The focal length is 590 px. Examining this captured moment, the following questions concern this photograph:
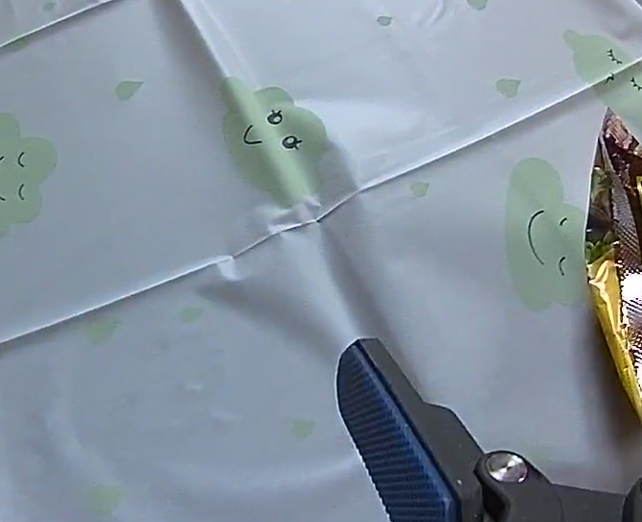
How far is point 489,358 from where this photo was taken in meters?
0.211

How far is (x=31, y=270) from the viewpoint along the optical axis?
22.2cm

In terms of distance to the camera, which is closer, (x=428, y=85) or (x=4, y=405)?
(x=4, y=405)

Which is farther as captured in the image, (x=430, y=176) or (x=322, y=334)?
(x=430, y=176)

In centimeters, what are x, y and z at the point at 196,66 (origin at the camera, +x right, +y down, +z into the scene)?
(-5.7, -9.2, 26.6)

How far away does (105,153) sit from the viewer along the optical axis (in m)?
0.246

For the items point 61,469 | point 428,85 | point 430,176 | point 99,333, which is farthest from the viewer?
point 428,85

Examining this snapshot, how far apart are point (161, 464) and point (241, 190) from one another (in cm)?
11.2

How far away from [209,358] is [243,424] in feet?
0.091

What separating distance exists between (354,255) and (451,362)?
56 millimetres

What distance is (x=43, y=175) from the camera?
0.241 m

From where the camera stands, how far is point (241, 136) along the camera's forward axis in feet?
0.820

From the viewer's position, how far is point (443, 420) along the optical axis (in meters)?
0.097

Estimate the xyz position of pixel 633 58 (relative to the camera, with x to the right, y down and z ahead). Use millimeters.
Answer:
(178, -98, 277)

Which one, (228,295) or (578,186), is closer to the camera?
(228,295)

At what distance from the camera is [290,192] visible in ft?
0.785

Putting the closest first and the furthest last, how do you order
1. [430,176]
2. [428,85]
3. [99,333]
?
[99,333], [430,176], [428,85]

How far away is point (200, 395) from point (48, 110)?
0.521ft

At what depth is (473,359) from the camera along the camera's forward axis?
21.1 cm

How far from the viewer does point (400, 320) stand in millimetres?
217

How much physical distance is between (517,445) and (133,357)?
14.4 centimetres

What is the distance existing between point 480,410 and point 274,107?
6.08 inches

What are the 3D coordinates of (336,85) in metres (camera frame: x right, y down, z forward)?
(0.009, -0.079, 0.262)
